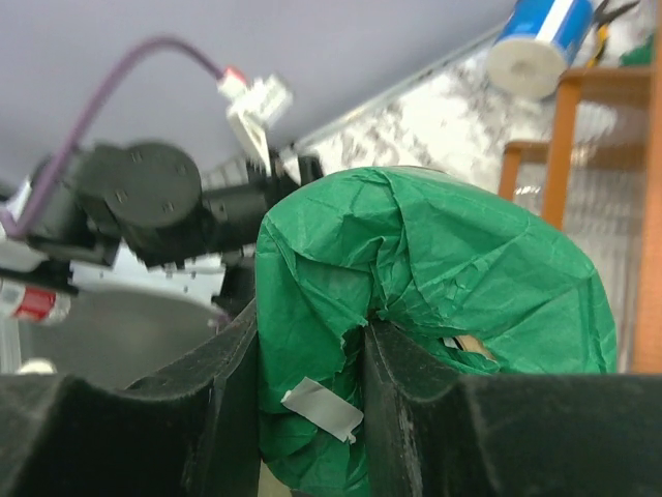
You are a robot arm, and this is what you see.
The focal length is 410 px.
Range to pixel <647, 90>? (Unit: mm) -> approximately 397mm
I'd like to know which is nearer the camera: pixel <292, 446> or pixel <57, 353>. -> pixel <292, 446>
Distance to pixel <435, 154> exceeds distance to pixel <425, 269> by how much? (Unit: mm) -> approximately 503mm
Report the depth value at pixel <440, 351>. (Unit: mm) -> approximately 119mm
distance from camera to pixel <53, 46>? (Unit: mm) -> approximately 451mm
